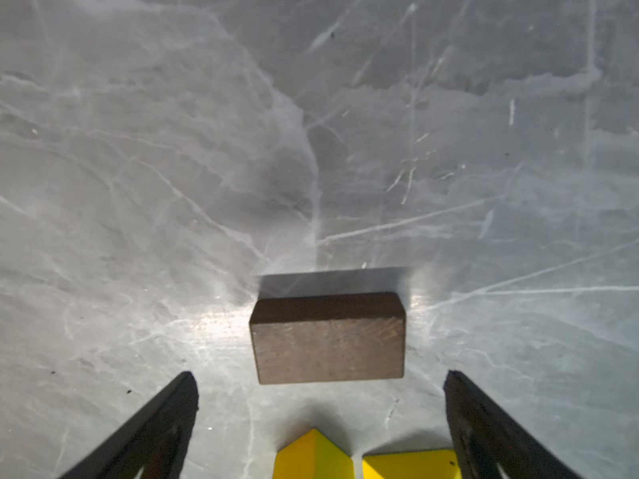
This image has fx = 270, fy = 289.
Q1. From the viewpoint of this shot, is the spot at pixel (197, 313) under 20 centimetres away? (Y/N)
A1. Y

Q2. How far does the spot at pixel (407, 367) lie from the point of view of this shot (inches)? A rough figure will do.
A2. 5 inches

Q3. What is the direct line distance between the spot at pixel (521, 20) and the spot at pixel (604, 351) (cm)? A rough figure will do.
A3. 14 centimetres

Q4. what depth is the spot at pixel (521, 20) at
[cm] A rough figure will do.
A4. 8 centimetres

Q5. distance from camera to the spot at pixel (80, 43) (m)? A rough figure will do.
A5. 0.09 metres

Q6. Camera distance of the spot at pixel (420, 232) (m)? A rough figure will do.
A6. 0.11 metres

